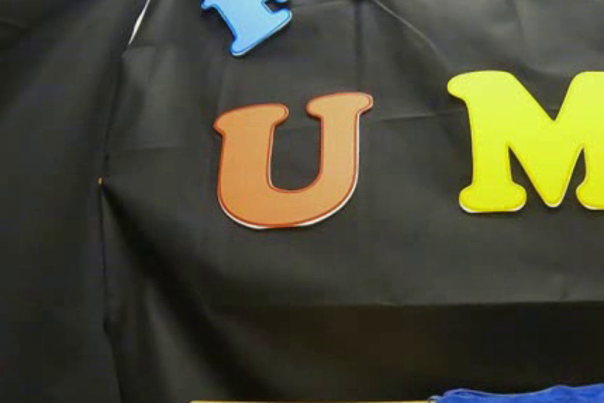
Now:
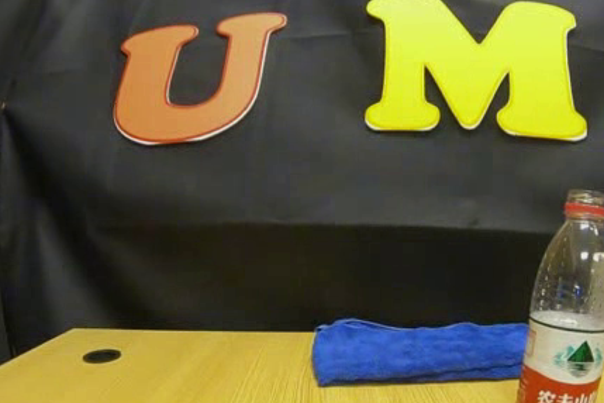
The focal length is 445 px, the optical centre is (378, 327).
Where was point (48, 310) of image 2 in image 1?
[163, 383]
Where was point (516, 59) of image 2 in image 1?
[588, 133]
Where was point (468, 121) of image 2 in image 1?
[551, 199]
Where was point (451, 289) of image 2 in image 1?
[547, 356]
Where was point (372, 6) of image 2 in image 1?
[452, 85]
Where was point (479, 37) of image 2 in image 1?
[553, 113]
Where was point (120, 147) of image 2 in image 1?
[229, 230]
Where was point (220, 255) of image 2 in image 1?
[337, 333]
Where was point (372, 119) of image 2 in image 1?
[466, 201]
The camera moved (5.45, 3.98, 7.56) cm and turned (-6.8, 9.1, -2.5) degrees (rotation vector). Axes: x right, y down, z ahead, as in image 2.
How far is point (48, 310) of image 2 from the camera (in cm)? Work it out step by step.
Same point in image 1: (163, 383)
Lens distortion: too large to triangulate
Estimated depth ≈ 64.0 cm
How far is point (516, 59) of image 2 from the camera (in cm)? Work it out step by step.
Same point in image 1: (588, 133)
Lens distortion: too large to triangulate
Estimated depth ≈ 53.3 cm
